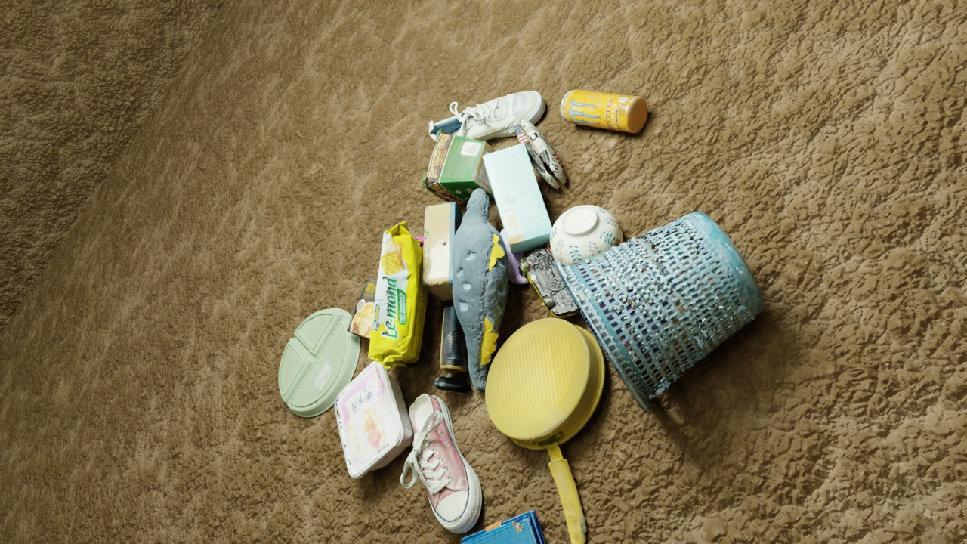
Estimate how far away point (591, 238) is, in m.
1.03
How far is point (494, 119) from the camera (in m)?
1.28
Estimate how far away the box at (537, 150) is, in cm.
120.8
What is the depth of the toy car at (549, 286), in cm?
108.9
